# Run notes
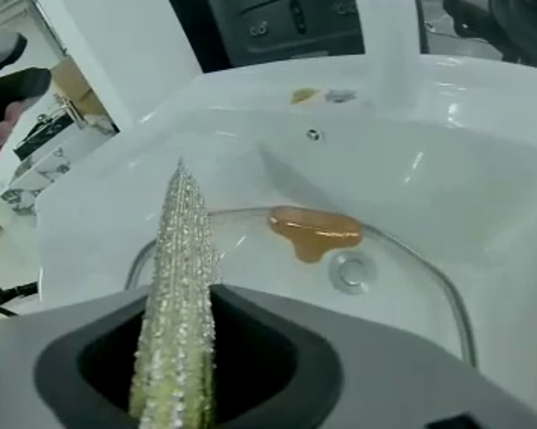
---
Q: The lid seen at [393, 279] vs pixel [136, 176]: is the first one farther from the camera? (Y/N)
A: N
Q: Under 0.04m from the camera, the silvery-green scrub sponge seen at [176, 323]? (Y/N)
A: N
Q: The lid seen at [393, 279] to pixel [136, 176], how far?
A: About 0.416m
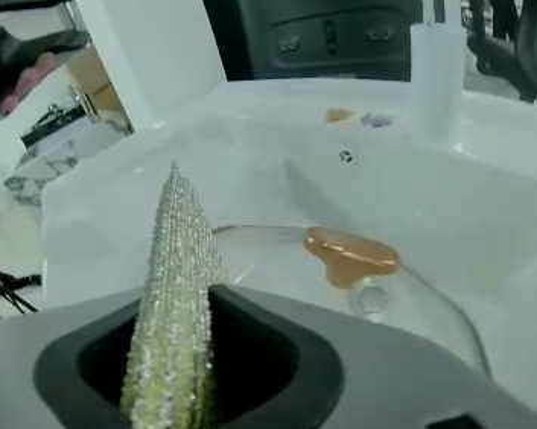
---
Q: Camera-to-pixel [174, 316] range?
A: About 0.067m
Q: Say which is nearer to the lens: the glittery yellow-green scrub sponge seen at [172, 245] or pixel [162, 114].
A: The glittery yellow-green scrub sponge seen at [172, 245]
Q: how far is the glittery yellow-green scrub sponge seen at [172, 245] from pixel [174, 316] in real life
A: About 0.029m
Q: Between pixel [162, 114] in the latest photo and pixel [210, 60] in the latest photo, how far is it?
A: About 0.199m
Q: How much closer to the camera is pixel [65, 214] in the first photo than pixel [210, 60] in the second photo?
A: 0.220m
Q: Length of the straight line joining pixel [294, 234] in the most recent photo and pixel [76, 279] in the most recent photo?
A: About 0.294m
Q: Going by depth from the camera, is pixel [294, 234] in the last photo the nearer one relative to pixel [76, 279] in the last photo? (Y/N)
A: N
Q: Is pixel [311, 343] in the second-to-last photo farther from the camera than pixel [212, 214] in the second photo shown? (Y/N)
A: N
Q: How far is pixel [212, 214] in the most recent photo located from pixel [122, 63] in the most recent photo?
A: About 0.402m
